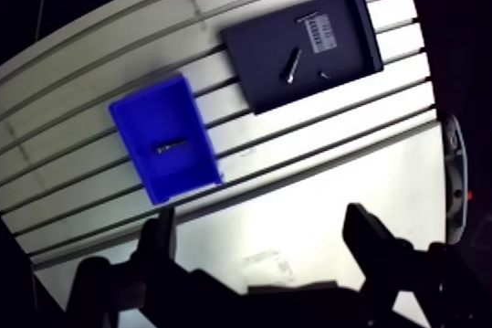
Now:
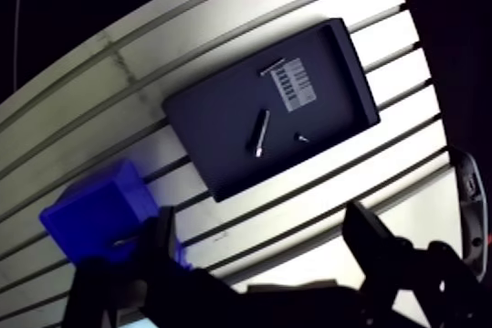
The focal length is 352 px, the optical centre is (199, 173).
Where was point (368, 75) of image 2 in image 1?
[377, 35]
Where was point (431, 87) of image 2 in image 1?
[424, 54]
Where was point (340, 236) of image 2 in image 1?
[346, 163]
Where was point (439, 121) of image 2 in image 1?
[429, 83]
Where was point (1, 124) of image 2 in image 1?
[74, 36]
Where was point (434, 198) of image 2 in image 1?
[423, 146]
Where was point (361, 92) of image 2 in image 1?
[370, 46]
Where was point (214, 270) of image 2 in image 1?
[240, 184]
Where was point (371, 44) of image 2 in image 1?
[380, 13]
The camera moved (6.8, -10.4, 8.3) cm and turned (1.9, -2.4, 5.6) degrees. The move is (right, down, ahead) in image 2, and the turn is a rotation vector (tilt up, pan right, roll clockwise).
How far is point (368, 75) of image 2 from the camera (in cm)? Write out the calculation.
Same point in image 1: (377, 35)
Lens distortion: too large to triangulate
Depth ≈ 36.0 cm
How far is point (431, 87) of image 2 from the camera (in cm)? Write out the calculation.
Same point in image 1: (424, 54)
Lens distortion: too large to triangulate
Depth ≈ 36.1 cm
